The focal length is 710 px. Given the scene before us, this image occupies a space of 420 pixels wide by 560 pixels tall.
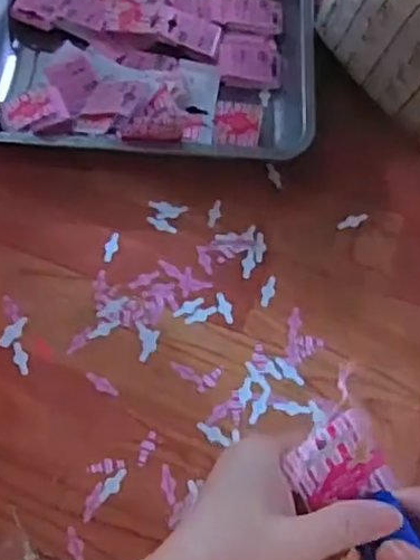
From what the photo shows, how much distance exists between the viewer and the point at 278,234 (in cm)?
68.1

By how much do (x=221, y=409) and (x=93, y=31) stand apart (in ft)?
1.449

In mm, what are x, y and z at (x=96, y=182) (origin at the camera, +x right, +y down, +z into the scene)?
(-113, -96, 707)

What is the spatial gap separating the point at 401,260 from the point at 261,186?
152mm

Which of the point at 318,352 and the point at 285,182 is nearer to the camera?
the point at 318,352

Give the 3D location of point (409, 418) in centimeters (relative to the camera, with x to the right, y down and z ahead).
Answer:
(16.9, 11.7, 60.1)

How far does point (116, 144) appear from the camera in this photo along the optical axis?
680 millimetres

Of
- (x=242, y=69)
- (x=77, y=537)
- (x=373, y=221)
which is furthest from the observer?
(x=242, y=69)

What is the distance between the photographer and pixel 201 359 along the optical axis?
0.610 metres

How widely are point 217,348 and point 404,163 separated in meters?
0.275

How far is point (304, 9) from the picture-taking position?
75.9 cm

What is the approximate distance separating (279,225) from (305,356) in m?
0.138

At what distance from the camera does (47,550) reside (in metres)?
0.530

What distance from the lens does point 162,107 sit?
0.702m

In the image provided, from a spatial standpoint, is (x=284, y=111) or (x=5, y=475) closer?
(x=5, y=475)

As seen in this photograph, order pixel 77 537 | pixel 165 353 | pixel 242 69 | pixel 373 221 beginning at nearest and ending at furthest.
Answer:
pixel 77 537, pixel 165 353, pixel 373 221, pixel 242 69

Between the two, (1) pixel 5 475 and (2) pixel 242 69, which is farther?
(2) pixel 242 69

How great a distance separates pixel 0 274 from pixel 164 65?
0.286 meters

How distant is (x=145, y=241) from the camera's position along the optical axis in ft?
2.186

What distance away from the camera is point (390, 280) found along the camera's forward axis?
0.664m

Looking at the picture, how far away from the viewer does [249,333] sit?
0.626 metres

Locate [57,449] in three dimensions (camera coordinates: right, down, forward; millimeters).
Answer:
(-122, 136, 564)

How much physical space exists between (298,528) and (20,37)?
0.635 metres
